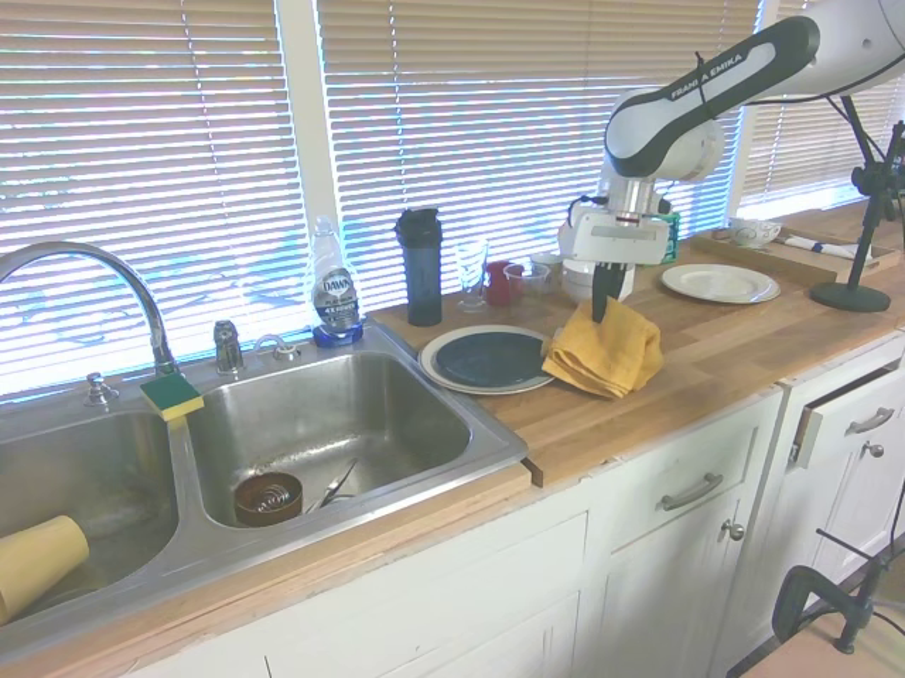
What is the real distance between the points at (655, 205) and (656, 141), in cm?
18.6
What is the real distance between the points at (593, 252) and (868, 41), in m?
0.39
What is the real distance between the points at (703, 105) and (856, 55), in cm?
14.4
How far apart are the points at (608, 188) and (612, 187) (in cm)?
0.7
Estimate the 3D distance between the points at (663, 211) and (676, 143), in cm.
19.5
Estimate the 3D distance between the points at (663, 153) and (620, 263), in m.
0.22
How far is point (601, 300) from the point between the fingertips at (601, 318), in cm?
3.7
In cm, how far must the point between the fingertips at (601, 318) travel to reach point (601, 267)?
8.9
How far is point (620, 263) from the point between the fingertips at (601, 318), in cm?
9.4
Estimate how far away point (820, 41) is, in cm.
57.8
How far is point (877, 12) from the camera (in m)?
0.55
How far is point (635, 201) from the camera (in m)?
0.84
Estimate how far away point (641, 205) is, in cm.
84.4
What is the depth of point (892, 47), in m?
0.56
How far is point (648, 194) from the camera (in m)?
0.84
